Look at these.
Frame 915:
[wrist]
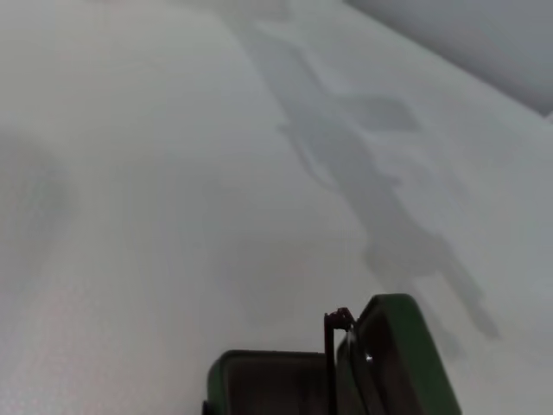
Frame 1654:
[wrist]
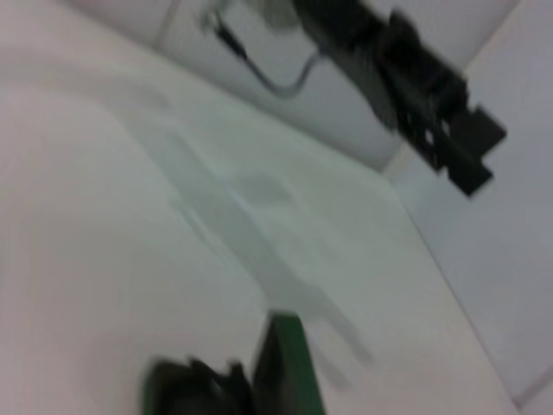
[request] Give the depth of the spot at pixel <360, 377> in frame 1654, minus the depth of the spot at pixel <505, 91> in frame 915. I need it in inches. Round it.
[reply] -9 inches
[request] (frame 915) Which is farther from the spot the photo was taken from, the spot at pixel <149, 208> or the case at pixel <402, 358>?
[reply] the spot at pixel <149, 208>
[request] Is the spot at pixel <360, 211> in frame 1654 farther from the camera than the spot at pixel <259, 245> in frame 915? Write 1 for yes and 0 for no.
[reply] 1
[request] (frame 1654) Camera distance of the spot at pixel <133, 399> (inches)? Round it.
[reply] around 12 inches
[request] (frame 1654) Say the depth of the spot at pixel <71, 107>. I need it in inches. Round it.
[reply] around 18 inches
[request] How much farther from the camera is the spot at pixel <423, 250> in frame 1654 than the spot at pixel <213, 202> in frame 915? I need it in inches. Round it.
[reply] 13 inches
